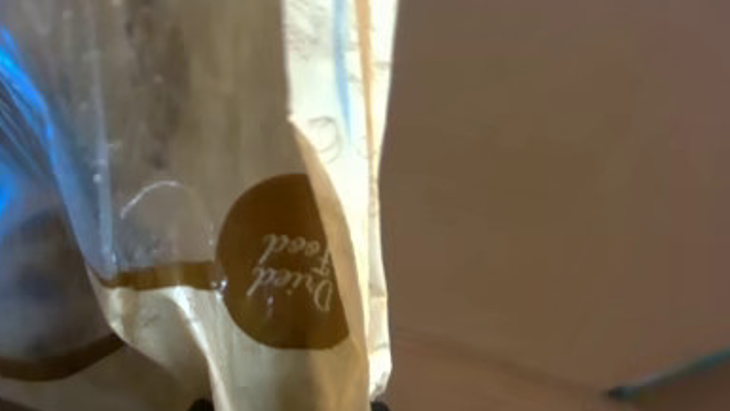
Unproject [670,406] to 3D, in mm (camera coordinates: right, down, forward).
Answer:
(344, 229, 734)

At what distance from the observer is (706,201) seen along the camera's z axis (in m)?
0.449

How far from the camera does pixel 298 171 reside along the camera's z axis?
94 millimetres

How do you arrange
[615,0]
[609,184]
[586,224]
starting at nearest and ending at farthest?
[615,0] < [609,184] < [586,224]

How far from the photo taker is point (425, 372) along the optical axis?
0.535m

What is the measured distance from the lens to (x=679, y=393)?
729mm

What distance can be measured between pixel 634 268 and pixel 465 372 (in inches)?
6.70

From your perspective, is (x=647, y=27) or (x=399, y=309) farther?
(x=399, y=309)

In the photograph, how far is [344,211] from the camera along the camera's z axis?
0.309 feet

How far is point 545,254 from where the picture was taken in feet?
1.567

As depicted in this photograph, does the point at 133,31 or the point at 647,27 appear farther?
the point at 647,27

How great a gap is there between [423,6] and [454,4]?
14mm

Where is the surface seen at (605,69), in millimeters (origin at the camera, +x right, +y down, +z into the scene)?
(126, -72, 341)

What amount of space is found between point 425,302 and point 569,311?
0.441ft

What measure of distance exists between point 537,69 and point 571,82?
0.024 metres

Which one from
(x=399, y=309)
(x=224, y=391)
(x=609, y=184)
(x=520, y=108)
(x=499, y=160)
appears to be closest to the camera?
(x=224, y=391)

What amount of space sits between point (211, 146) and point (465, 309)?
45.4 cm

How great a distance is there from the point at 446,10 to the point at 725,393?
60.8cm

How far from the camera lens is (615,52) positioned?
0.332 metres

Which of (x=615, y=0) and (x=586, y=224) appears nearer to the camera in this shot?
(x=615, y=0)

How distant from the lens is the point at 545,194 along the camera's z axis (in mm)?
419

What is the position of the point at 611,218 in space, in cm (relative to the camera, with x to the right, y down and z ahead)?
(17.2, 0.9, 45.2)

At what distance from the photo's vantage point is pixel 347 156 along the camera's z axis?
95mm
